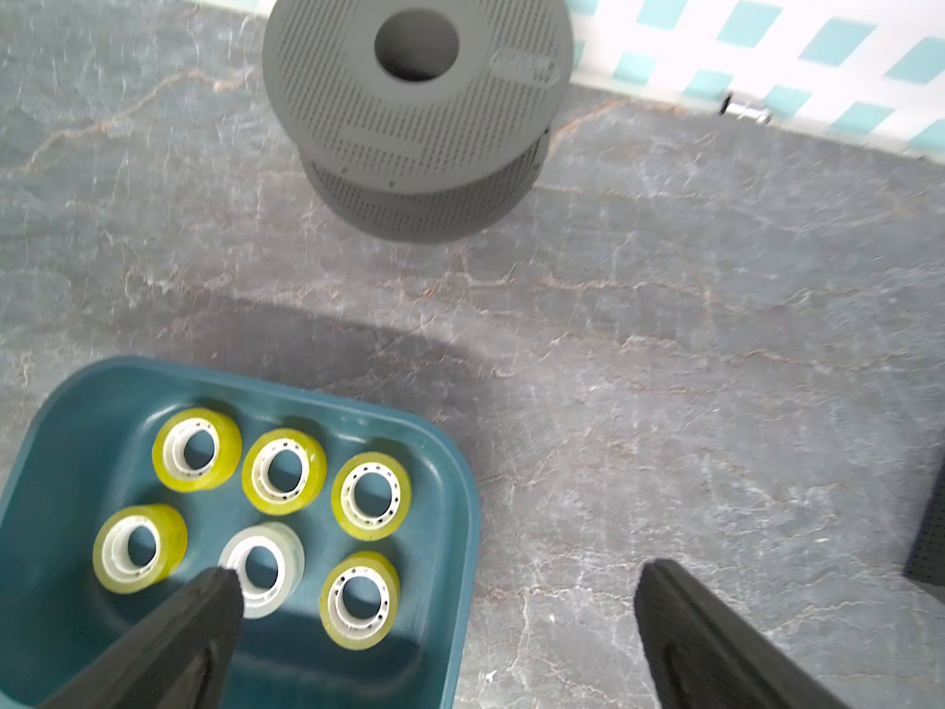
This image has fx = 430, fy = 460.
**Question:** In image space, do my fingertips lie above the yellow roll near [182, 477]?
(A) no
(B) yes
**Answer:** (A)

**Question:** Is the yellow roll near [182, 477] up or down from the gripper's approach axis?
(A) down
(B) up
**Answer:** (A)

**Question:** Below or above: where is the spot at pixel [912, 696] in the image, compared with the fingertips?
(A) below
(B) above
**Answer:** (A)

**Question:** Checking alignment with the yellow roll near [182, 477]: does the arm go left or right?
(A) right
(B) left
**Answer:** (B)

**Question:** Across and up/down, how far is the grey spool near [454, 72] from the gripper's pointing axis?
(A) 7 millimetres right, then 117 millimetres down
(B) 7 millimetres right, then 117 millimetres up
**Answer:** (B)

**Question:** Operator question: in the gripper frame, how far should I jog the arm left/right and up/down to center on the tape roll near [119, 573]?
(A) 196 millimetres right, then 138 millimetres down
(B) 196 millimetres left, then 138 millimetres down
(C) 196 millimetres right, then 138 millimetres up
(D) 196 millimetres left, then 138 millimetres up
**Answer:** (B)

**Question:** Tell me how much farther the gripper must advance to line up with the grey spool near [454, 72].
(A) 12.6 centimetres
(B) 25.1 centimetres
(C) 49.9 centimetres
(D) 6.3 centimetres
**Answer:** (B)

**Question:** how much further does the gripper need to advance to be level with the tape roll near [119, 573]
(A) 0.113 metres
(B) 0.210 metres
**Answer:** (A)

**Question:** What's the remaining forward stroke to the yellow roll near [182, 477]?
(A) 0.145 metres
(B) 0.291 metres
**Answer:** (A)

